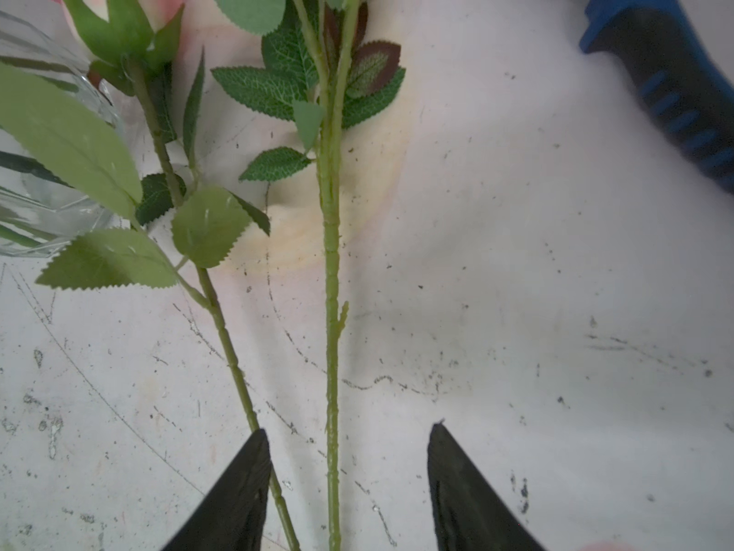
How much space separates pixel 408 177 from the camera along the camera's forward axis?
0.451 ft

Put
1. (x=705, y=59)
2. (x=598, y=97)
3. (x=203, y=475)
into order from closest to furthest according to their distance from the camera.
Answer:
(x=705, y=59), (x=598, y=97), (x=203, y=475)

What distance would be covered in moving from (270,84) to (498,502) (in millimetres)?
155

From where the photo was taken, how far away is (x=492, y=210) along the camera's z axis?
0.429ft

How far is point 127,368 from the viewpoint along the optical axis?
0.167m

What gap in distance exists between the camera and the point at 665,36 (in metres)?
0.104

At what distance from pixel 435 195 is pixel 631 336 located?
8.7 centimetres

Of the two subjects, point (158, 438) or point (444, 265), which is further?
point (158, 438)

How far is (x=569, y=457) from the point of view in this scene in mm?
125

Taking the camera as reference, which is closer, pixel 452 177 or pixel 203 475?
pixel 452 177

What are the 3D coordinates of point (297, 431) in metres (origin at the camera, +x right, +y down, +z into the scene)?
(-0.034, 0.069, 0.147)

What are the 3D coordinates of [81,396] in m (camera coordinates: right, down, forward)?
(-0.173, 0.068, 0.174)

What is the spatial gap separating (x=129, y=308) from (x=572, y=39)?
0.244 metres

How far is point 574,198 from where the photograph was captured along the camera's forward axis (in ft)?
0.411

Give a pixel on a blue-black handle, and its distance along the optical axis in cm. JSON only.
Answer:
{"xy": [694, 104], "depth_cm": 10.4}

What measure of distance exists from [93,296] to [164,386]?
0.070 meters

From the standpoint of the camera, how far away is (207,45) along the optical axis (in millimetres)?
159

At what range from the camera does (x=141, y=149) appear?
16.7 cm
